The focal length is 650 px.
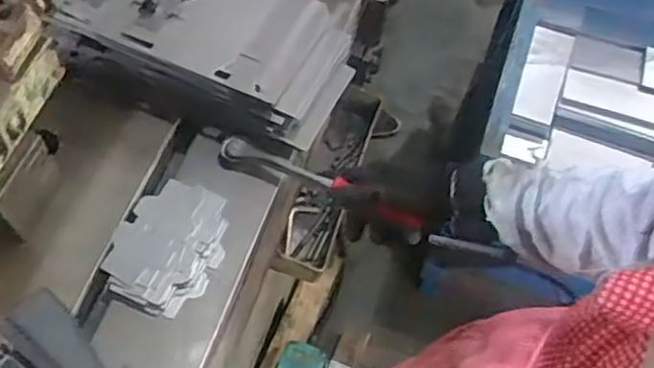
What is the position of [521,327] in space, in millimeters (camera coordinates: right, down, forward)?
(169, 125, 568)

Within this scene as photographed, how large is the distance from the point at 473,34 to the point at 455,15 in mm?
83

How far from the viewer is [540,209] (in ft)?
1.713

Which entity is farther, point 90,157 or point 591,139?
point 591,139

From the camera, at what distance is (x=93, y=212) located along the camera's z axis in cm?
64.7

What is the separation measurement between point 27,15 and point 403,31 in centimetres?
163.4

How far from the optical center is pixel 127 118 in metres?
0.702

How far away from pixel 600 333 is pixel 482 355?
33.2cm

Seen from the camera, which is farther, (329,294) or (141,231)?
(329,294)

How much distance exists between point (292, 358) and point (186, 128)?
2.453 feet

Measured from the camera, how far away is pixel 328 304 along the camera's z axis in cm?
153.0

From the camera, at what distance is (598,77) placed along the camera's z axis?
5.187ft

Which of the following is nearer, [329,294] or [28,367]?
[28,367]

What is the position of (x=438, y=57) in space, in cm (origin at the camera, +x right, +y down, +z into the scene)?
(36.6, -41.3, 214.3)

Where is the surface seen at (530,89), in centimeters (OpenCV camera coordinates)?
(48.2, -22.4, 154.7)

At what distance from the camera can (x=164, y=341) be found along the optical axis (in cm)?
59.8

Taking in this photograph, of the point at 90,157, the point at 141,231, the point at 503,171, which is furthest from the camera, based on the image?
the point at 90,157

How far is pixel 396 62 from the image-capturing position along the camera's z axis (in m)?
2.135

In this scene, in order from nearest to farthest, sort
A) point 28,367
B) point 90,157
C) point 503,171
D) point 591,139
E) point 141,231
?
point 28,367
point 503,171
point 141,231
point 90,157
point 591,139

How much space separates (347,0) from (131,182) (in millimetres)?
354

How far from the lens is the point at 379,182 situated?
24.01 inches

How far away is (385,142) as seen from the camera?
77.34 inches

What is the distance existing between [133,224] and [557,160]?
1.143 meters
